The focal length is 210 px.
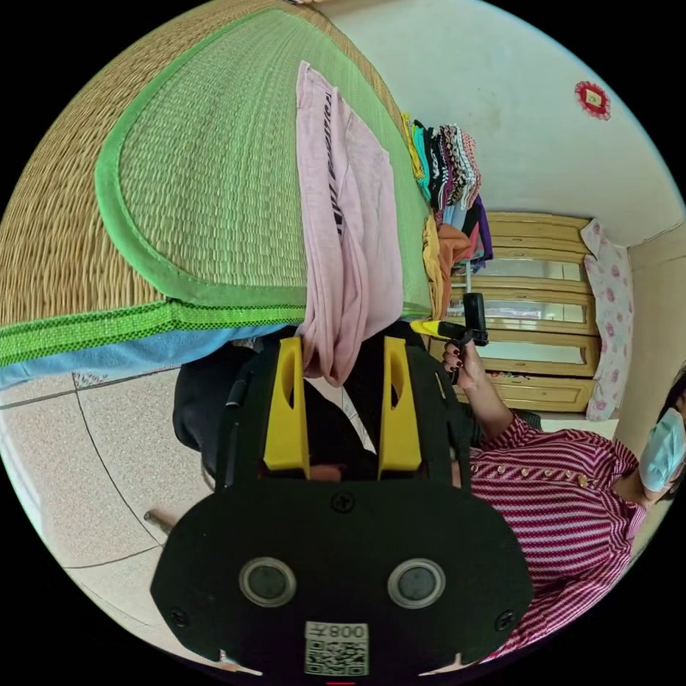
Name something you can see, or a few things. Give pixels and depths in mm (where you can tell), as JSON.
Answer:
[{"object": "pink short sleeve shirt", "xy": [350, 207], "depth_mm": 200}, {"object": "green mat", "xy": [207, 177]}, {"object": "wooden cabinet", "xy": [546, 311]}]

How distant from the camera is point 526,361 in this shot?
1399 millimetres

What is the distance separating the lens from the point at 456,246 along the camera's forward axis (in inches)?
43.47

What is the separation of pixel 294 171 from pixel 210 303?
0.502 ft

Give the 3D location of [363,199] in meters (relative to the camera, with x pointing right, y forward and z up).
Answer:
(0.031, 0.270, 0.216)

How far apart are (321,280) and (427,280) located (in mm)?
744

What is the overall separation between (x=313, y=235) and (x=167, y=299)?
0.424 feet

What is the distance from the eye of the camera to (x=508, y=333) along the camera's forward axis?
1499 mm

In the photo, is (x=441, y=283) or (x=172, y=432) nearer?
(x=172, y=432)

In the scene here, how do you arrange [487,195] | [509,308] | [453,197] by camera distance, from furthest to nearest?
[509,308] > [487,195] > [453,197]

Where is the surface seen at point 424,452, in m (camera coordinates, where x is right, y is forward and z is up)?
(0.029, 0.064, -0.038)

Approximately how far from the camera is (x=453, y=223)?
1157 millimetres

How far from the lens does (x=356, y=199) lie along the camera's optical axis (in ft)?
0.660

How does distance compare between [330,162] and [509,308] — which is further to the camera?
[509,308]

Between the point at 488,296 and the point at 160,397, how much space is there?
2.196 metres

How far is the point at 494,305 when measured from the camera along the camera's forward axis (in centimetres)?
155.3

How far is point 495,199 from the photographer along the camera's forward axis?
120.8cm

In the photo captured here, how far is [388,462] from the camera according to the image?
61 mm
